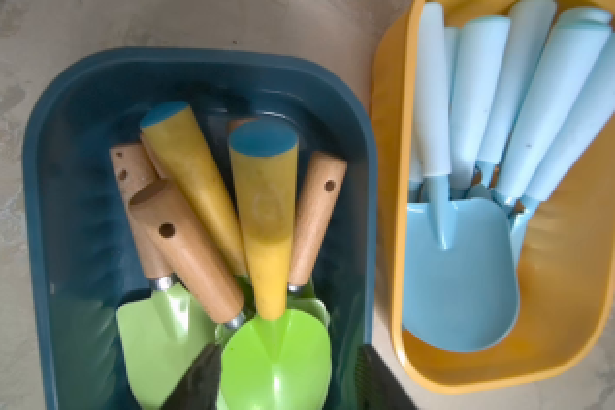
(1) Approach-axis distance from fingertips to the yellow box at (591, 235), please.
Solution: 10.5 cm.
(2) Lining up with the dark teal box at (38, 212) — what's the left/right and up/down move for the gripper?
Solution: It needs 10.9 cm to the left and 2.6 cm up.
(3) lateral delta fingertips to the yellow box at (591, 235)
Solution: Close to 20.7 cm to the right.
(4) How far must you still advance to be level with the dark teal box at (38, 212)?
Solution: 4.5 cm from the fingertips.
